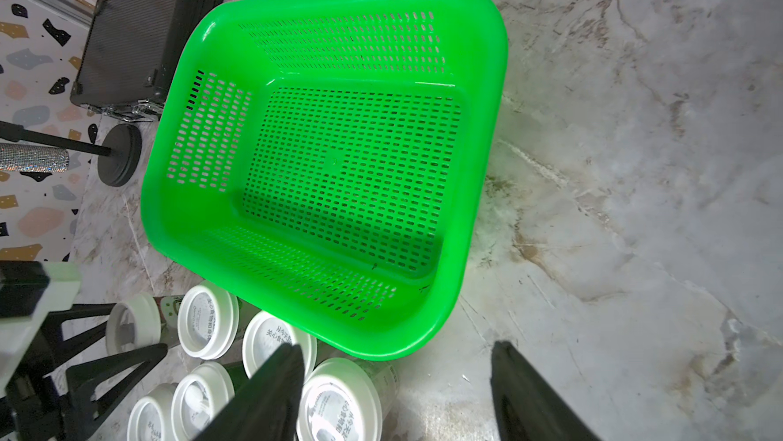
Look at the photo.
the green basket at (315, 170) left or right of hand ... Left.
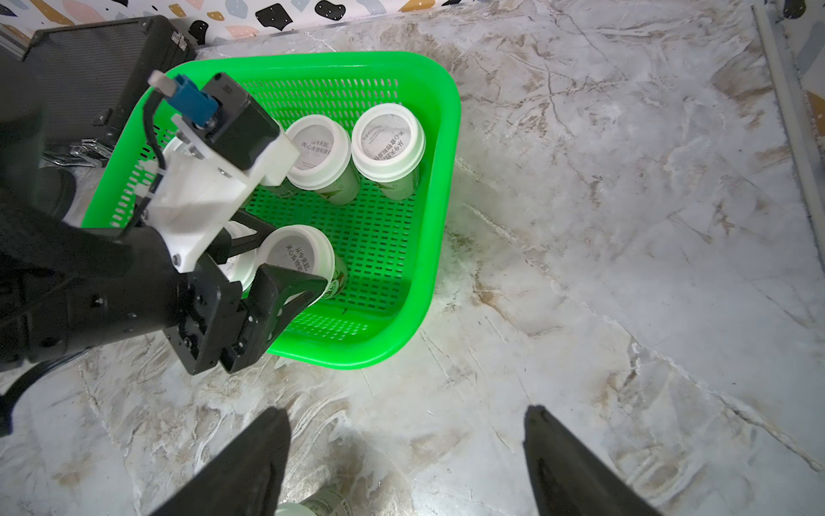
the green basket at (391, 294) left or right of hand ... Left.
